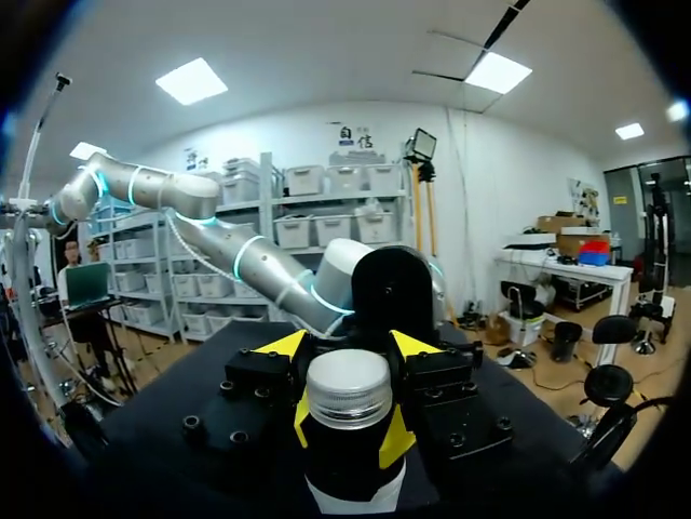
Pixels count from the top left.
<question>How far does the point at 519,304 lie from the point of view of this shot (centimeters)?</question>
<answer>Roughly 117.0 cm.</answer>
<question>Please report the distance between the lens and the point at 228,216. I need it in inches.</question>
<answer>Roughly 72.3 in.</answer>
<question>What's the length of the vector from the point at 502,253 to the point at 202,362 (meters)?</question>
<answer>Roughly 2.286 m.</answer>
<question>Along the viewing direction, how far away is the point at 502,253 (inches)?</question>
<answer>Roughly 71.5 in.</answer>
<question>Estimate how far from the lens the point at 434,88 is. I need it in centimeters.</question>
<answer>Roughly 175.0 cm.</answer>
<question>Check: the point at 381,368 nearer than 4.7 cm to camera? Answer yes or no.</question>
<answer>No.</answer>
